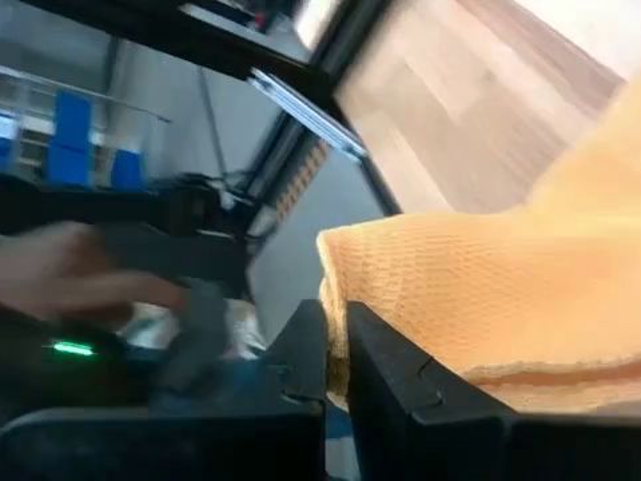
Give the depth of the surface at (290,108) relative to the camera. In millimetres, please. Roughly 483 millimetres.
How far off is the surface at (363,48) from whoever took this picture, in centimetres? That's 50 centimetres.
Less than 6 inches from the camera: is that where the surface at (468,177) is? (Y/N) N.
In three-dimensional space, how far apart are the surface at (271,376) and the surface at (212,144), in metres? roughly 3.46 metres
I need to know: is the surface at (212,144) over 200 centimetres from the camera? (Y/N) Y.
